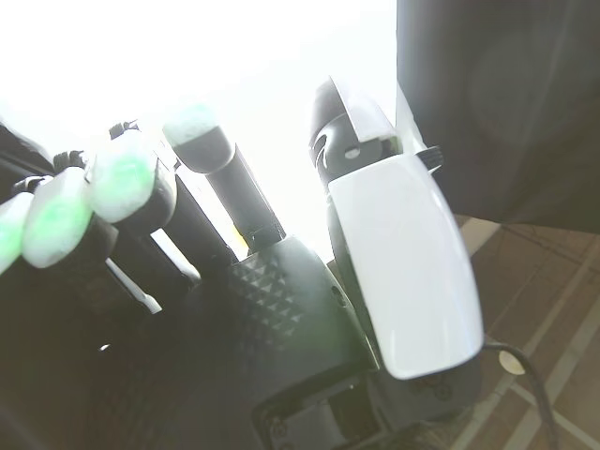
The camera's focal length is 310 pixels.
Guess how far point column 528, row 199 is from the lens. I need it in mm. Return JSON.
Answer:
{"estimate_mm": 887}
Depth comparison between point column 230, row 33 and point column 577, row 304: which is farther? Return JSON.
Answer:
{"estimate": "point column 577, row 304"}
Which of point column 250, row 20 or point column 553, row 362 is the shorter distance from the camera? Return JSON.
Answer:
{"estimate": "point column 250, row 20"}
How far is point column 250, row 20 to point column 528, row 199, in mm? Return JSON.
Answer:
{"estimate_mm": 888}
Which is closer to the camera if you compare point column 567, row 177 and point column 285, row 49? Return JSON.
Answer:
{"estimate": "point column 285, row 49"}
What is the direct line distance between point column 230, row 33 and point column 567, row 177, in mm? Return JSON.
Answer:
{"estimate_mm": 886}
